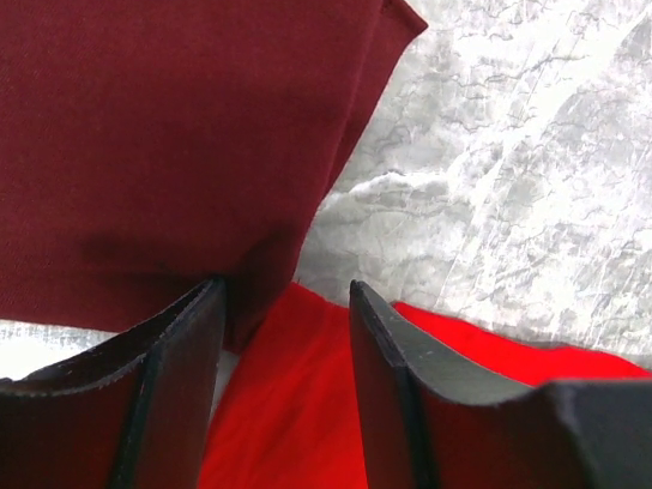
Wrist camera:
To blur out the part of the maroon cloth at <145, 112> for privacy, which half of the image should I blur, right or left?
(1) right
(2) left
Answer:
2
Which side should I shove the maroon cloth at <145, 112> from, left or right, so it slides out of the frame across the closer side edge?
(1) right
(2) left
Answer:
1
